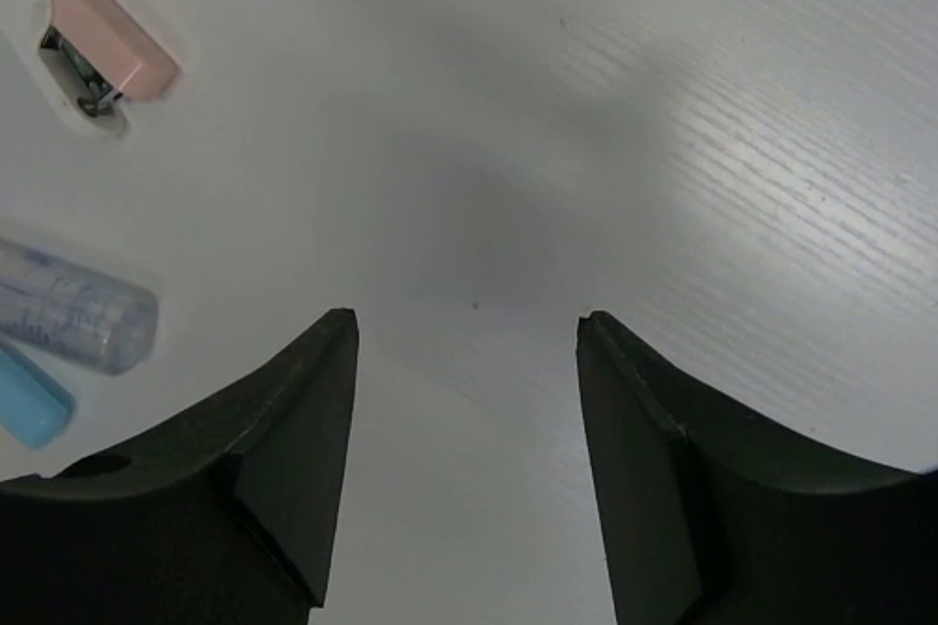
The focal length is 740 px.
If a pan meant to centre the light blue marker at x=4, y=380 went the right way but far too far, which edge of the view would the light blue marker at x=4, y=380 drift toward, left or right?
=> right
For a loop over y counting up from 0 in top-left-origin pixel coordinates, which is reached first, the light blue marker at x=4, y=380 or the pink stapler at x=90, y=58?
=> the pink stapler
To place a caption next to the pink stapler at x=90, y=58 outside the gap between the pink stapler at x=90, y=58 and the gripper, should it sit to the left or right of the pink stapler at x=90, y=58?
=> left
